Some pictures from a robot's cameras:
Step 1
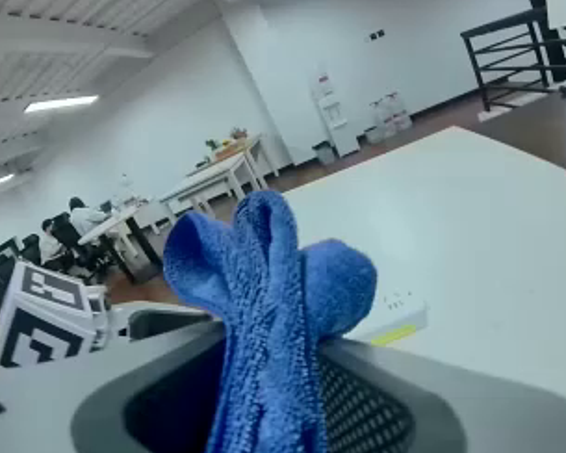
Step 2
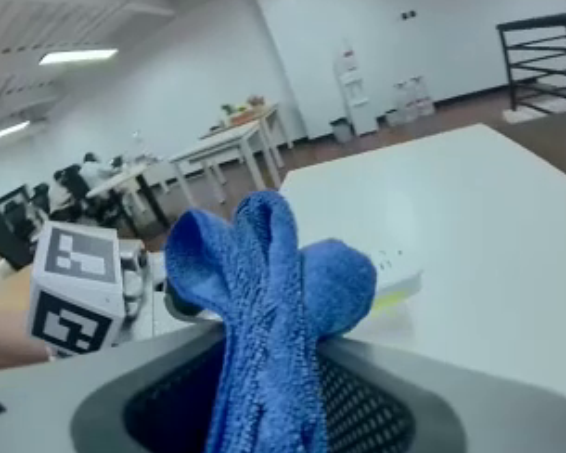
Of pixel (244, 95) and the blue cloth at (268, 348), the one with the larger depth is pixel (244, 95).
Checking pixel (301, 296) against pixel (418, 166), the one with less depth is pixel (301, 296).
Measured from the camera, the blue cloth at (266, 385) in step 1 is eight centimetres away.
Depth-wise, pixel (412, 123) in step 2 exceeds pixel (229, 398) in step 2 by three hundred thirty-nine centimetres.
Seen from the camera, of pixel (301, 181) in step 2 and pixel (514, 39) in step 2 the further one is pixel (514, 39) in step 2.
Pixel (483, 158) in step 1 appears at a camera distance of fifty-two centimetres.
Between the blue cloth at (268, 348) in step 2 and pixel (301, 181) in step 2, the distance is seventy-two centimetres.
